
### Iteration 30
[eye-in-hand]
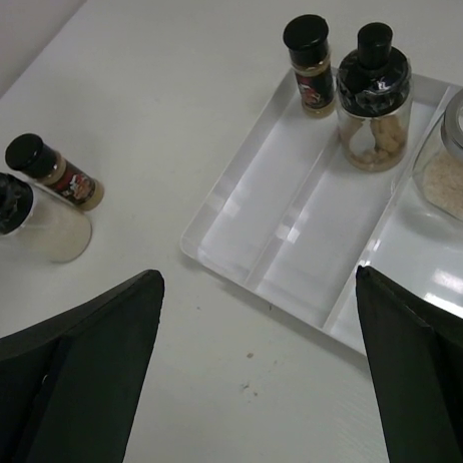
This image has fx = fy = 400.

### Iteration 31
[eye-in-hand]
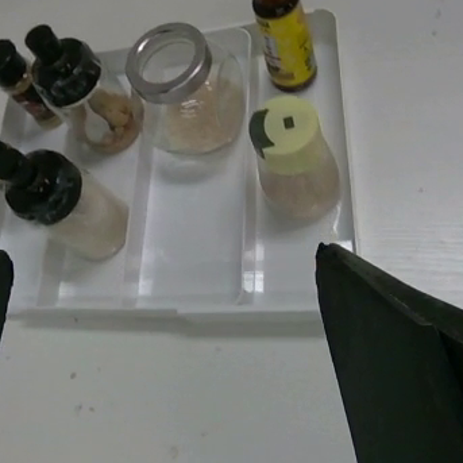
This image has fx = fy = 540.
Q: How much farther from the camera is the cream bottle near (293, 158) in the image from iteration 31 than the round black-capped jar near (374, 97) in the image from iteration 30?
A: 55 mm
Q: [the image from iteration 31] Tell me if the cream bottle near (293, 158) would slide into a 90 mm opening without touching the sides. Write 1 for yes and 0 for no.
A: 1
